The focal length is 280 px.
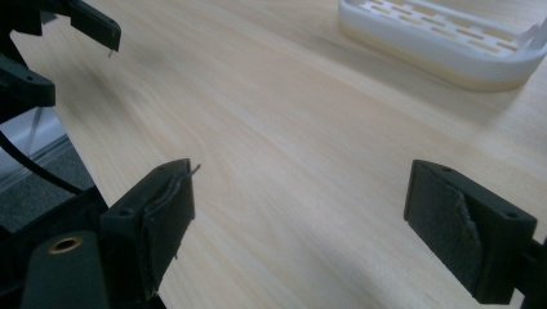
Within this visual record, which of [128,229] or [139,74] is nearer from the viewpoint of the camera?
[128,229]

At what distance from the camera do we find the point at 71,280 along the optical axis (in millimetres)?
51

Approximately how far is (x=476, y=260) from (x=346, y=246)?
0.083 m

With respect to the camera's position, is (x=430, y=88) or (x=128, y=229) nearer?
(x=128, y=229)

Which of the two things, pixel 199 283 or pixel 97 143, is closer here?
pixel 199 283

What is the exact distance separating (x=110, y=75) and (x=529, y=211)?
34.6 cm

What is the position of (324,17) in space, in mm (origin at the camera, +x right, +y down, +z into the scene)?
(53, -142, 289)

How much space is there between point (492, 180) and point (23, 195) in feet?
4.453

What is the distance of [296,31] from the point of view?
11.03 inches

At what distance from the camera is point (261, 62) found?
25.7 cm

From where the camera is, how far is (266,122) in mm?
210

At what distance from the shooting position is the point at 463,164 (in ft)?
0.548

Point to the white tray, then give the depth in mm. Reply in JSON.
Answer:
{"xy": [445, 40], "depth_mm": 198}

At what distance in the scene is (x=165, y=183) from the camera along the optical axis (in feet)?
0.262

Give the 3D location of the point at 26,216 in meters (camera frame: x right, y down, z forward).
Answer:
(-0.850, 0.217, 0.960)

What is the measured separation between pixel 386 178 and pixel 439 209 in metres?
0.088

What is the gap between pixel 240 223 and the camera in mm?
165

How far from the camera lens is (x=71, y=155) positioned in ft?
3.617
